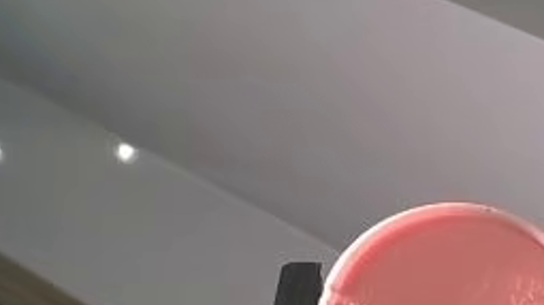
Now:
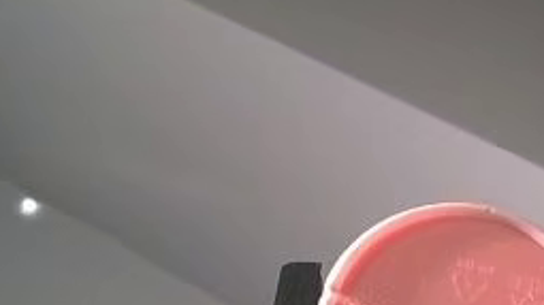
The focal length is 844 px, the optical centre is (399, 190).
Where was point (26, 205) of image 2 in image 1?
[123, 151]
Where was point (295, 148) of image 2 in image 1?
[379, 76]
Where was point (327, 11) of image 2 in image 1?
out of view
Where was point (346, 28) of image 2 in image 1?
out of view
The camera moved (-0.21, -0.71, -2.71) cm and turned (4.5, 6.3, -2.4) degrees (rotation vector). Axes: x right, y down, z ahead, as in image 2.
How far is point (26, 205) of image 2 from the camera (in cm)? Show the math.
In image 1: (123, 151)
Lens distortion: small
With the camera's turn undone = (123, 151) rotated by (-4.5, -6.3, 2.4) degrees = (17, 203)
Disparity in x = 17 - 26 = -9 px, too small to triangulate
Estimated depth ~ 119.5 cm
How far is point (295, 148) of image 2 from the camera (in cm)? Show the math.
In image 1: (379, 76)
Lens distortion: small
With the camera's turn undone = (379, 76) rotated by (-4.5, -6.3, 2.4) degrees = (289, 140)
Disparity in y = 140 - 148 = -8 px, too small to triangulate
Estimated depth ~ 85.6 cm
